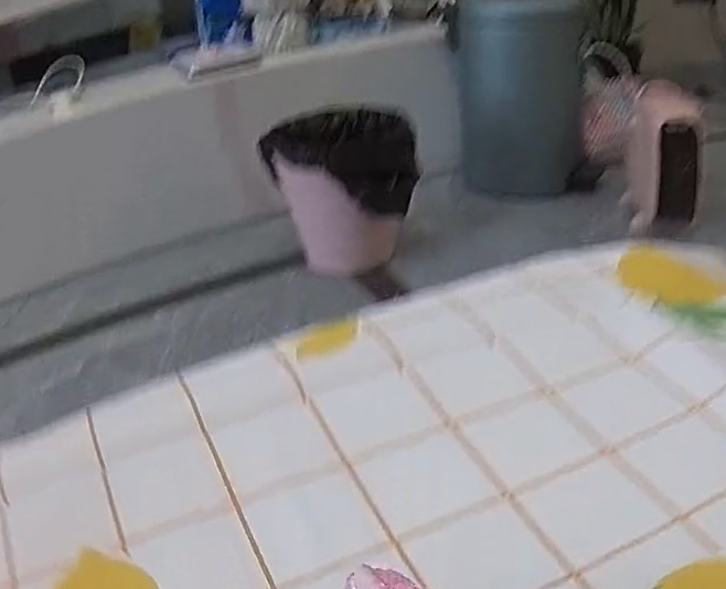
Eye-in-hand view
Give the depth of point 93,379 relative to the camera.
1.19 m
I'd like to know how much farther point 478,72 is than point 434,324 from where the camera is.
1.11 m
What's the depth of point 674,114 in this frame?
1.32 m
Would you say point 27,267 or point 676,46 is farther from the camera?
Point 676,46
How far off is point 93,379 from point 674,114?
1.03 m
What depth does the camera see point 604,221 at?
1.47 m
